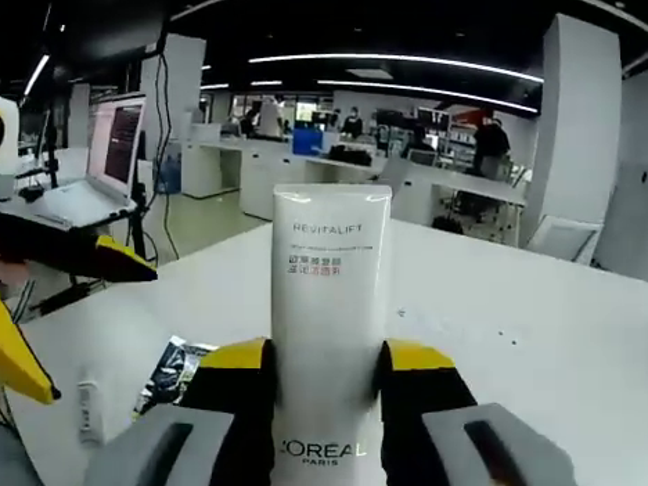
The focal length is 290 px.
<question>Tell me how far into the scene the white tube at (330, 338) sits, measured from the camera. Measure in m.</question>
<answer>roughly 0.10m</answer>
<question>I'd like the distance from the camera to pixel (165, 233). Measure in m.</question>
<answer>roughly 2.46m</answer>
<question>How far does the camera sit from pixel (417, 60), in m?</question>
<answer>roughly 4.04m</answer>
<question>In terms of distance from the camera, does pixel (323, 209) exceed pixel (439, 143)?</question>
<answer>no</answer>
